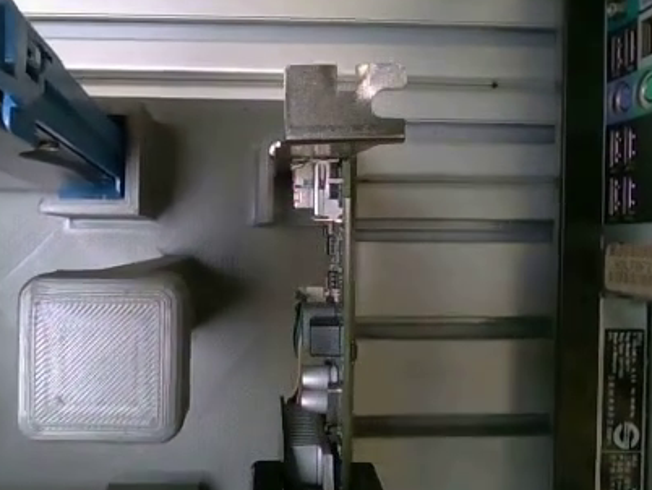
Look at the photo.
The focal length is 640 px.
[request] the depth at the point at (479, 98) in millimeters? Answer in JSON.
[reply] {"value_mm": 267}
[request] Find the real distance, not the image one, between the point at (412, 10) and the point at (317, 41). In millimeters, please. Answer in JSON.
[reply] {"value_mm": 41}
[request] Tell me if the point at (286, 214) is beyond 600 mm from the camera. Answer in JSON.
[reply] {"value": false}
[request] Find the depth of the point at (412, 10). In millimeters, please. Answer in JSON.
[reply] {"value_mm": 263}
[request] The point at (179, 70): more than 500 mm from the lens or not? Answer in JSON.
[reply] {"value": false}
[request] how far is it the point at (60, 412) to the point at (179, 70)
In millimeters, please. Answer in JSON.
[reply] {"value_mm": 178}
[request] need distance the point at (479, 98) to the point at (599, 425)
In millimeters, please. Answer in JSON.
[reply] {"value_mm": 136}
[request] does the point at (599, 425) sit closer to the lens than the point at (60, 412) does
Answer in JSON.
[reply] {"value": false}
